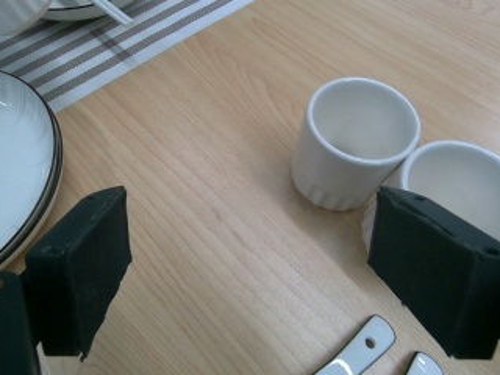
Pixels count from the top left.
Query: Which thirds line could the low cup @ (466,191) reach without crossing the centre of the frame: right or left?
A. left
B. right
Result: B
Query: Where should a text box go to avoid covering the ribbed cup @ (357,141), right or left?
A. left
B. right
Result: A
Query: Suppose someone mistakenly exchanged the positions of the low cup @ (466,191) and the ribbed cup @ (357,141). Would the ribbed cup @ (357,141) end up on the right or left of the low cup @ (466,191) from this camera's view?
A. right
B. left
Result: A
